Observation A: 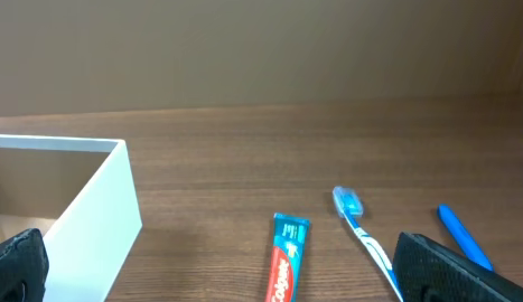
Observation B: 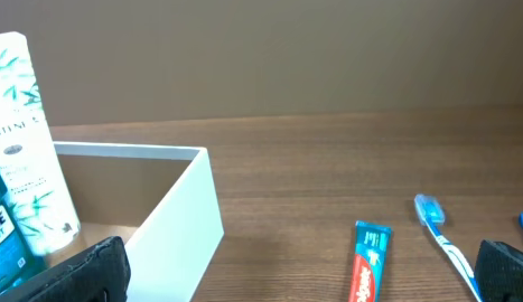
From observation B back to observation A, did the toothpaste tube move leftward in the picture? yes
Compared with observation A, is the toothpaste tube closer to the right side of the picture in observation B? yes
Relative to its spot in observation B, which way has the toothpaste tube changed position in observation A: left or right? left
